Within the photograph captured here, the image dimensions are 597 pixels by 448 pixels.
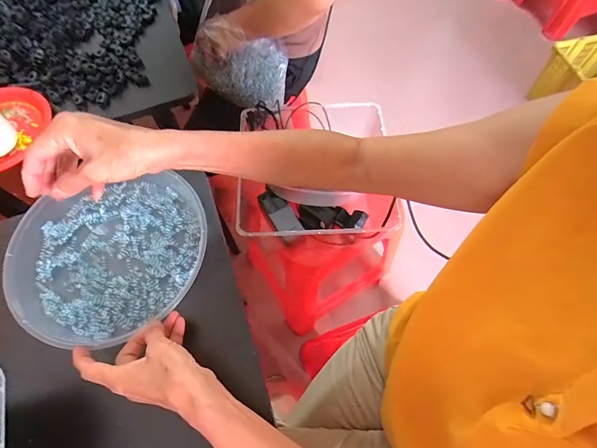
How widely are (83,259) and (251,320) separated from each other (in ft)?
2.822

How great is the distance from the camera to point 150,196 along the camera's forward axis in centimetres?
45.3

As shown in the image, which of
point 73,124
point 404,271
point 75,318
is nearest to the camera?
point 73,124

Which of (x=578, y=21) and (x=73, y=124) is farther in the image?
(x=578, y=21)

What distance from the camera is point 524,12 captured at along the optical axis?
6.081 ft

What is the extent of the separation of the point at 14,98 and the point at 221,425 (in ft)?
1.986

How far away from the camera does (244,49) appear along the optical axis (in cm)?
72.2

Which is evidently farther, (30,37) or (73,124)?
(30,37)

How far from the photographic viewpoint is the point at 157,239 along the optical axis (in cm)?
42.7

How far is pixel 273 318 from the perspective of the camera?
47.84 inches

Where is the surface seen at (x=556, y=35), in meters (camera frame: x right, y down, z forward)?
(1.342, -0.980, 1.759)

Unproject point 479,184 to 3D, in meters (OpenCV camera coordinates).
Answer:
(0.150, -0.033, 0.279)

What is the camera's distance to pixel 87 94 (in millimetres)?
541

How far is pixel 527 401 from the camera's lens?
222 millimetres

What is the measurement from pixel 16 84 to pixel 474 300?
72.3 centimetres

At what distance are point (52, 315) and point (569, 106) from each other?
1.723ft

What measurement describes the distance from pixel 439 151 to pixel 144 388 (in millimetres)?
336

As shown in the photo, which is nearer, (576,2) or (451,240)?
(451,240)

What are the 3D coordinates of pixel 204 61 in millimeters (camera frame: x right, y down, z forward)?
(-208, -361, 730)

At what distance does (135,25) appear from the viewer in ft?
2.004

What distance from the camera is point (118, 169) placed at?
0.288m

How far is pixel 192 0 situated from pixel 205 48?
16.25 inches

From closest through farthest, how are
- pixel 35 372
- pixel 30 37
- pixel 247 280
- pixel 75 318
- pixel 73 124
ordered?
pixel 73 124 → pixel 75 318 → pixel 35 372 → pixel 30 37 → pixel 247 280
